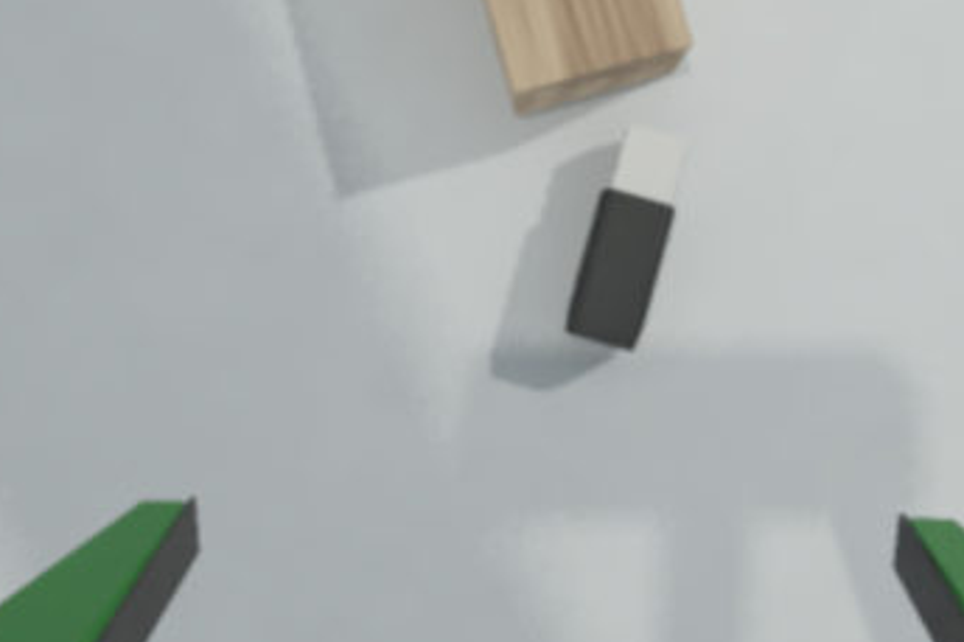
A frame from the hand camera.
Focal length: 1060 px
In 3D, how far are the fingertips from the plug (centimetres)?

Around 9.6 cm, I'd say.

Tell me which way, left or right, the TCP should go for the surface at <830, 264>.

That's right.

How much farther forward along the tool axis is the surface at <830, 264> than the fingertips (centimetres)?

Still 10.7 cm.

